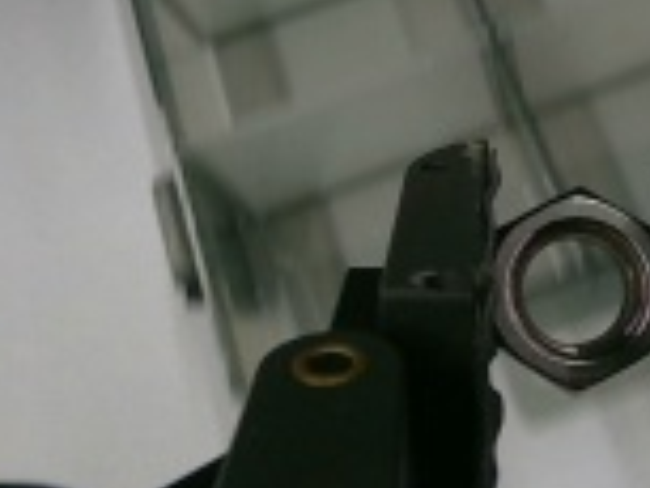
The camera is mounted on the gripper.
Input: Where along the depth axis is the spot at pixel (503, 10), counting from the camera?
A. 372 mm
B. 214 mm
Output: B
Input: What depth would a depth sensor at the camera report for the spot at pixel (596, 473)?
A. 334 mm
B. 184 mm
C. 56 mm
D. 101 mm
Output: B
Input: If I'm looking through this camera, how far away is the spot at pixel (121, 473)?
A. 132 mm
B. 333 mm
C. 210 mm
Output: C
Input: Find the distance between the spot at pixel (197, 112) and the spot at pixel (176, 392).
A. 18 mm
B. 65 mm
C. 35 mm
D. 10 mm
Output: B
